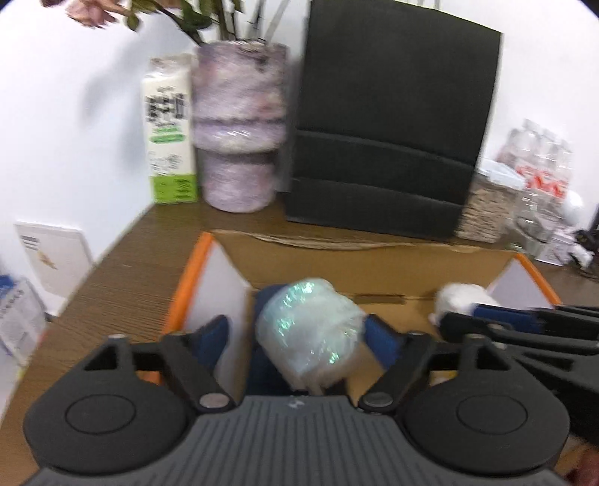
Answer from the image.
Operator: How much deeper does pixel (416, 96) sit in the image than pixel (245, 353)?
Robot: 6.9 centimeters.
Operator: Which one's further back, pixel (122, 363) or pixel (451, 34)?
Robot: Pixel (451, 34).
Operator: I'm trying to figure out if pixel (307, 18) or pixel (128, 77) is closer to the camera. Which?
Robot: Pixel (307, 18).
